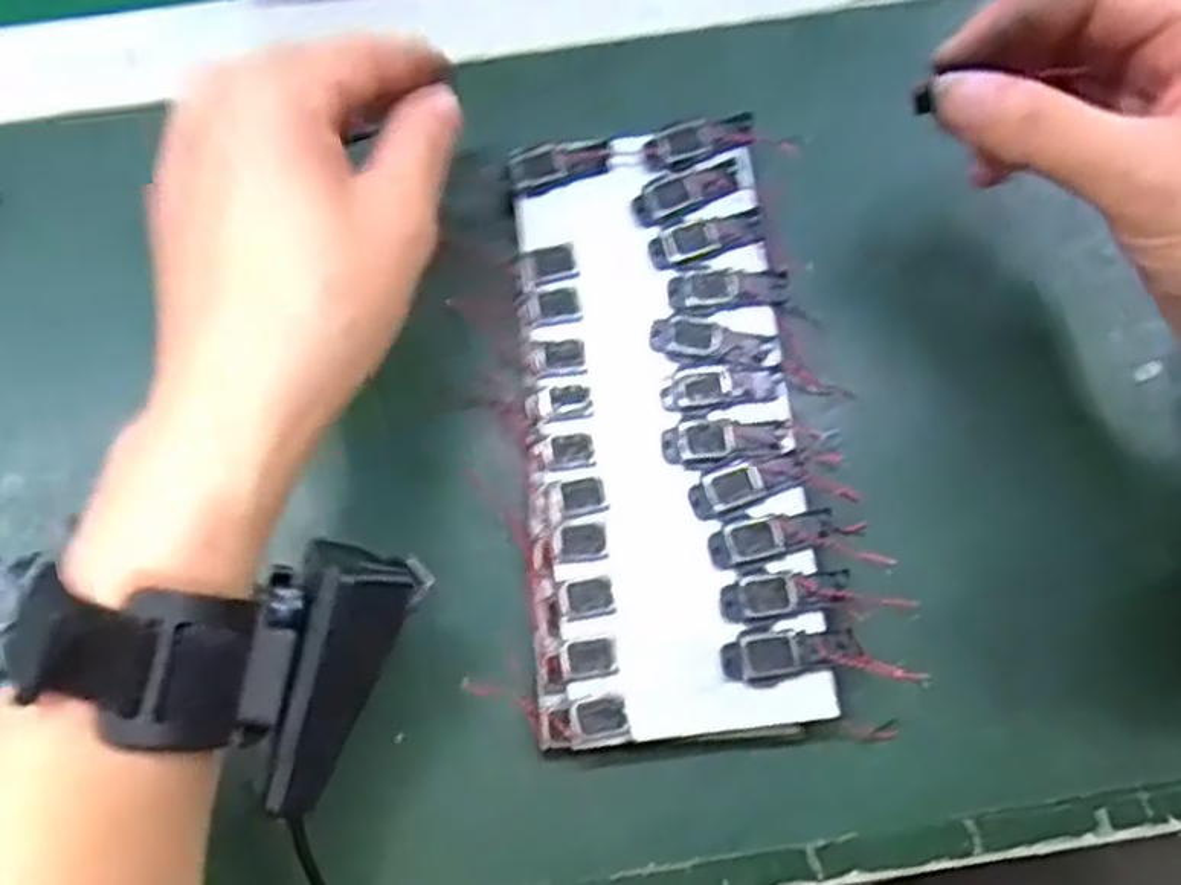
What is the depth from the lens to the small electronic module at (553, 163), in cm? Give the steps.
Edge pixels: (508, 176), (612, 148)
True size across the line of sight ≈ 3.7 cm
Size in the image = sqrt((612 - 508)^2 + (176 - 148)^2) = 108 px
Focal length ≈ 1040 px
Distance from the camera = focal length * true size / size in the image = 1040 * 3.7 / 108 = 35.6 cm
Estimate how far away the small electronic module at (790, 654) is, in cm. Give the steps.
Edge pixels: (721, 665), (857, 645)
True size across the line of sight ≈ 4.2 cm
Size in the image = sqrt((857 - 721)^2 + (665 - 645)^2) = 137 px
Distance from the camera = focal length * true size / size in the image = 1040 * 4.2 / 137 = 31.9 cm
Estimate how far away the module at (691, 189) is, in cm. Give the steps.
Edge pixels: (632, 213), (737, 167)
True size across the line of sight ≈ 3.9 cm
Size in the image = sqrt((737 - 632)^2 + (213 - 167)^2) = 115 px
Distance from the camera = focal length * true size / size in the image = 1040 * 3.9 / 115 = 35.3 cm
